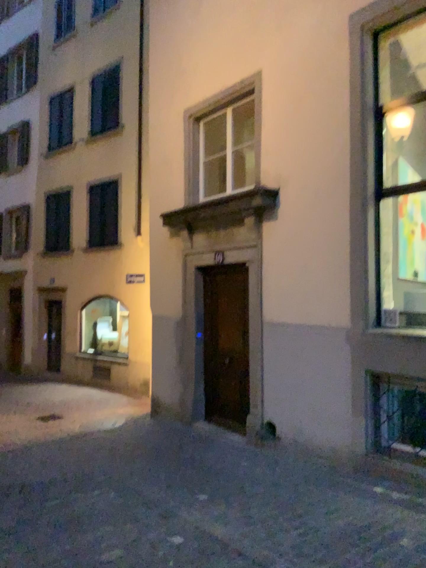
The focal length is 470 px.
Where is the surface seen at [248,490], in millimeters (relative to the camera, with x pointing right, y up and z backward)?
(309, -1805, -4000)

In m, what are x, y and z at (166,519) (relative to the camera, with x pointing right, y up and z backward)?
(-0.34, -1.79, -3.49)

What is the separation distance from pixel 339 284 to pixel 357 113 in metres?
1.71

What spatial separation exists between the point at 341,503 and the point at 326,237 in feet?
8.27

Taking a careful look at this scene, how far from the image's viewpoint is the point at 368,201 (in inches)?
182

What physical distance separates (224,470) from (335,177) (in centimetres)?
313

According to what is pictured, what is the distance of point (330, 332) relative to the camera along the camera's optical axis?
4859 mm

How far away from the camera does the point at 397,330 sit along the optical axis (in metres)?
4.48

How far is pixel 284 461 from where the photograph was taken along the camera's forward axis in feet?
15.4

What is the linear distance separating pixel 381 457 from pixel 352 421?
41 cm

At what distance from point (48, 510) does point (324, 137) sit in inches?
169

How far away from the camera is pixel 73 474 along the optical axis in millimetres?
4516

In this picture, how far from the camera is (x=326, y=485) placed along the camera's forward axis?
13.3ft

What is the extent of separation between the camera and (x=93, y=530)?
3.33 metres

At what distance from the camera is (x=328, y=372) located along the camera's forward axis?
488cm

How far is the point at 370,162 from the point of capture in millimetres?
4641

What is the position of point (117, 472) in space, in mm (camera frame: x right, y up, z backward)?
(-913, -1882, -4551)
